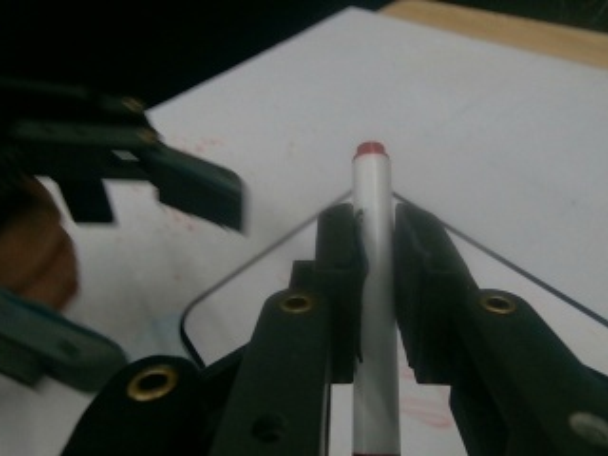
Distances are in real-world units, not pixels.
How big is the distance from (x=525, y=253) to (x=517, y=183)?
0.195ft

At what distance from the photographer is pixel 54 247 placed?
0.654 ft

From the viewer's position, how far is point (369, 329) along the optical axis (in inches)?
3.33

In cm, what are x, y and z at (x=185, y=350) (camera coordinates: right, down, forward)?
(-6.5, 6.8, 23.6)

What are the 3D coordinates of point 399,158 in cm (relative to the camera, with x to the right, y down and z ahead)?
(7.2, -5.2, 30.4)

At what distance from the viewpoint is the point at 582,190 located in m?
0.241

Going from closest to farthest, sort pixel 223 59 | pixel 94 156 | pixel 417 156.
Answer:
pixel 94 156, pixel 417 156, pixel 223 59

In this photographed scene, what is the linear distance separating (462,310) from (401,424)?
0.131m

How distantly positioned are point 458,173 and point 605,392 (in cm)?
24.6

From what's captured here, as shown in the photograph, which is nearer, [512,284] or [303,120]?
[512,284]

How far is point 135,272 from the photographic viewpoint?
0.952 ft

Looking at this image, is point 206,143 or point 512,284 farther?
point 206,143

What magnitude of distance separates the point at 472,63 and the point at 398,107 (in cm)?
9.2

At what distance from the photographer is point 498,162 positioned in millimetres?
276

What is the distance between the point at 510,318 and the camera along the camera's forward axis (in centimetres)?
6.2

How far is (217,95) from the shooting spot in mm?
444

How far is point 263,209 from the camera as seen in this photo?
0.989ft
